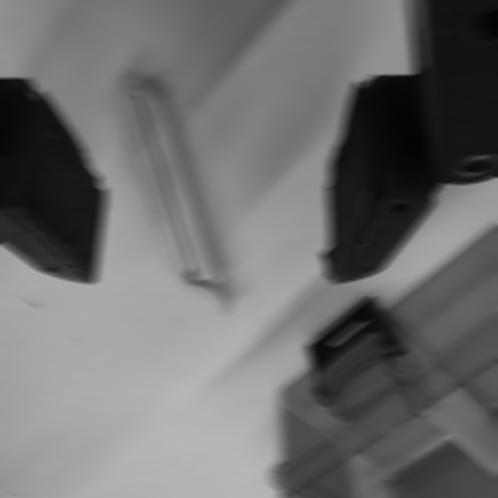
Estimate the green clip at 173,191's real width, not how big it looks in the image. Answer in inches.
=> 0.4 in
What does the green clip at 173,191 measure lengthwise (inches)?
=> 2.3 in
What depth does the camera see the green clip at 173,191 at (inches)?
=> 4.5 in
